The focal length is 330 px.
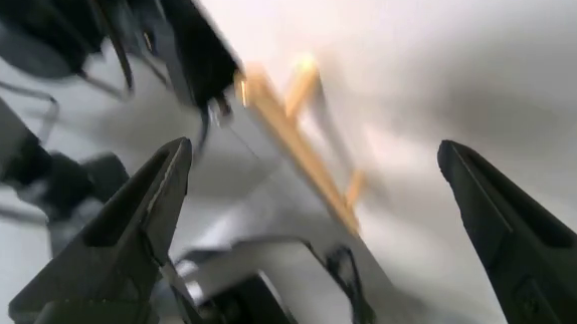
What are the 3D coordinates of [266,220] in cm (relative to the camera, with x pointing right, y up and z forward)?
(-6.1, -16.3, 91.3)

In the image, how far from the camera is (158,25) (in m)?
0.21

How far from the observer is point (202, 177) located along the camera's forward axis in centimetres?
84.6

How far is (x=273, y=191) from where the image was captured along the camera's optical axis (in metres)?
0.94

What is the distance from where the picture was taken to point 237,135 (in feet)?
2.66

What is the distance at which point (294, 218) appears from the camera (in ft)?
2.88

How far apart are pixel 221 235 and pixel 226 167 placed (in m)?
0.23

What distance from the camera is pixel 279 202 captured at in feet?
3.01

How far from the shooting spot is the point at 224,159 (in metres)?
0.84

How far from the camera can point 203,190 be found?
0.88m

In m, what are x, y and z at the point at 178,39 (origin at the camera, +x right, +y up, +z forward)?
(-0.070, 0.077, 0.205)

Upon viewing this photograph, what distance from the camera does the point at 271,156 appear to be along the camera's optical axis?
36.14 inches

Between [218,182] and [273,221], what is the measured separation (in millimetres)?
185

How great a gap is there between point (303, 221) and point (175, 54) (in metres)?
0.70

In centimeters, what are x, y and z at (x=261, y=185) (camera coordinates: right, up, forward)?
(-8.0, -6.9, 96.5)
